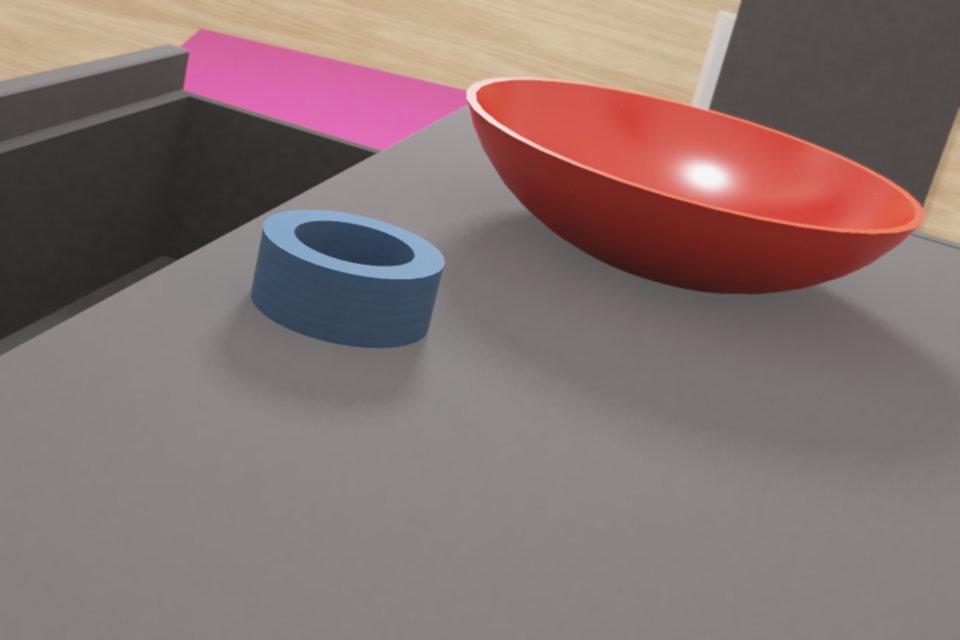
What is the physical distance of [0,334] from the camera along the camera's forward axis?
55.6 cm

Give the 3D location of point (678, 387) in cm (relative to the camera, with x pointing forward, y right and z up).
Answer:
(36.9, 5.3, -1.8)

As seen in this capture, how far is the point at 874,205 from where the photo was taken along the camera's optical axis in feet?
1.613

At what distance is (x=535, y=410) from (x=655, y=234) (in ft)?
0.324

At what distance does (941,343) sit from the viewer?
18.22 inches

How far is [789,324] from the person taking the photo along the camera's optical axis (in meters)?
0.443

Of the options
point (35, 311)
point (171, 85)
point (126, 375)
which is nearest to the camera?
point (126, 375)

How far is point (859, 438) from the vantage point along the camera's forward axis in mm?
365

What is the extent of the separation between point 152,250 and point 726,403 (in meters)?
0.385

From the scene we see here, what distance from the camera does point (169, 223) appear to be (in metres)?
0.681

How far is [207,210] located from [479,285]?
301 mm

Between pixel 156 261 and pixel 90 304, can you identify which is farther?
pixel 156 261

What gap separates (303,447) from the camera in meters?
0.287

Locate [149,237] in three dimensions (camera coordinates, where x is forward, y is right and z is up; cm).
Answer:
(66.4, -16.0, 4.0)

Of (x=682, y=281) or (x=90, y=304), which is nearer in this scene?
(x=682, y=281)

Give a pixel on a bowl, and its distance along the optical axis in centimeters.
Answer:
[691, 171], 53.6 centimeters

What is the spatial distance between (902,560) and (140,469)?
6.53 inches

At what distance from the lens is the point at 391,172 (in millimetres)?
500
